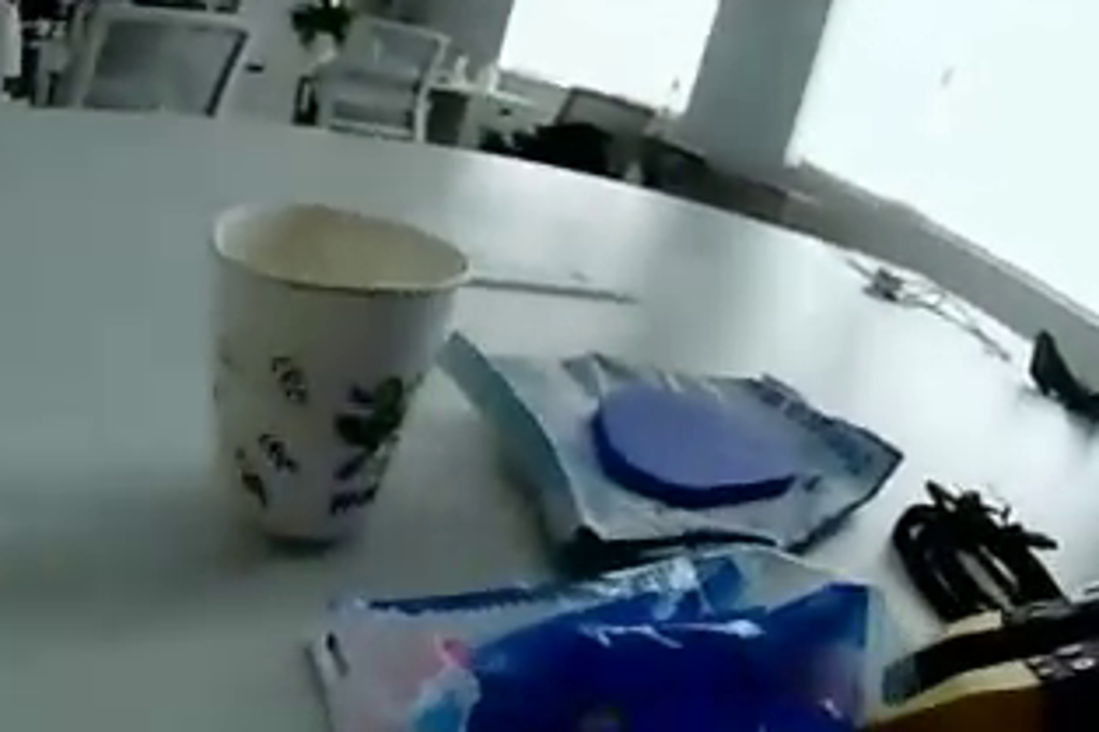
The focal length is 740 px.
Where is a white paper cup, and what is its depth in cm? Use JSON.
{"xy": [330, 295], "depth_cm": 15.9}
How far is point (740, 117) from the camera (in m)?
2.719
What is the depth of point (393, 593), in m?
0.199
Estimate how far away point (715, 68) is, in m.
2.799
